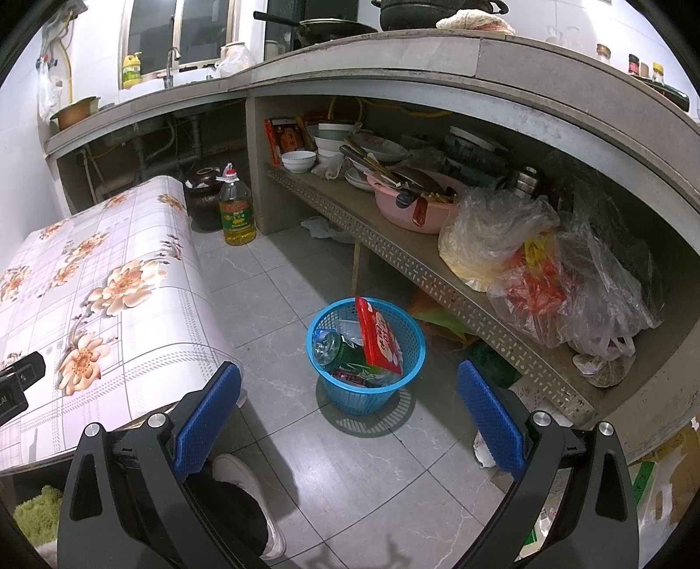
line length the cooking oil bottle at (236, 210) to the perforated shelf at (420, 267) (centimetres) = 88.2
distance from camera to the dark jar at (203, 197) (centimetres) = 111.6
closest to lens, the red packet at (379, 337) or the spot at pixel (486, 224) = spot at pixel (486, 224)
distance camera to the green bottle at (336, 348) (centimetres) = 48.3
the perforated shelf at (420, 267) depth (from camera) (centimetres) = 52.6
